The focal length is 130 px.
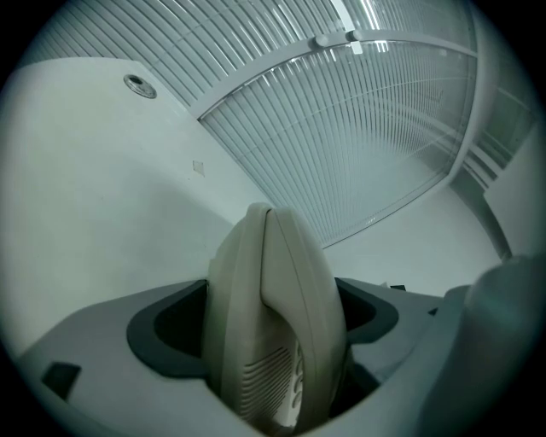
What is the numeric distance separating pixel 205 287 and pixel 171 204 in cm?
8.6

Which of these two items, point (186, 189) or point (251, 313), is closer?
point (251, 313)

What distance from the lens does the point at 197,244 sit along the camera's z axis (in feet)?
0.390

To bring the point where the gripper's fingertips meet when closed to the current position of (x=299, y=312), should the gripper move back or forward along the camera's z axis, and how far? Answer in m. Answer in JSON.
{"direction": "back", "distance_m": 0.043}

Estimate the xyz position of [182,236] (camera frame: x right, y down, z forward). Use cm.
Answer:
(-8.6, 1.8, 10.7)

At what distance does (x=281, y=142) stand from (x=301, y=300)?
38.0cm

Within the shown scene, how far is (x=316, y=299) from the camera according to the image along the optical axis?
6.9cm

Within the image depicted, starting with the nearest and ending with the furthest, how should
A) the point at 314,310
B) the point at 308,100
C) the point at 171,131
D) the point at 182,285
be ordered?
the point at 314,310 < the point at 182,285 < the point at 171,131 < the point at 308,100

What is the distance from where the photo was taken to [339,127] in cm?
32.5

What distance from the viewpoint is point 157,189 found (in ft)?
0.322

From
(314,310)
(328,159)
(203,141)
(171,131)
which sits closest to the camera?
(314,310)

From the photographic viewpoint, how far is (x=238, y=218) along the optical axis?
0.220 meters

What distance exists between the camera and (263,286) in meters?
0.083

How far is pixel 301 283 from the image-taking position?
0.075 metres

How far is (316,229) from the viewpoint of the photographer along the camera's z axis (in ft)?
2.464

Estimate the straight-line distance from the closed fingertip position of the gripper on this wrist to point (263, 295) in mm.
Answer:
34

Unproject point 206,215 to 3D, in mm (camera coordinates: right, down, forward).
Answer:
(-84, -4, 151)

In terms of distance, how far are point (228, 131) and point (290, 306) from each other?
1.231ft

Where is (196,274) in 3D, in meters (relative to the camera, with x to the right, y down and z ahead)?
(-0.070, 0.051, 0.101)

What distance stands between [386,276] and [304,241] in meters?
1.069

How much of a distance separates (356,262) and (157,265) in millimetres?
1068

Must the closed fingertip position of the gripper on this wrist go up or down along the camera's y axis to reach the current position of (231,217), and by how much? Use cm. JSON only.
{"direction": "up", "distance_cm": 5.5}

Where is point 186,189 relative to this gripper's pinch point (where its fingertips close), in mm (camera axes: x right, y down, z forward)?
(-112, -87, 25)

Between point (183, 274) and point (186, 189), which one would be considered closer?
point (183, 274)

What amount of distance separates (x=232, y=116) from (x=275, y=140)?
0.435 feet

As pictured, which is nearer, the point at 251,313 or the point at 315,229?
the point at 251,313

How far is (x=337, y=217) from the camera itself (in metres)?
0.703
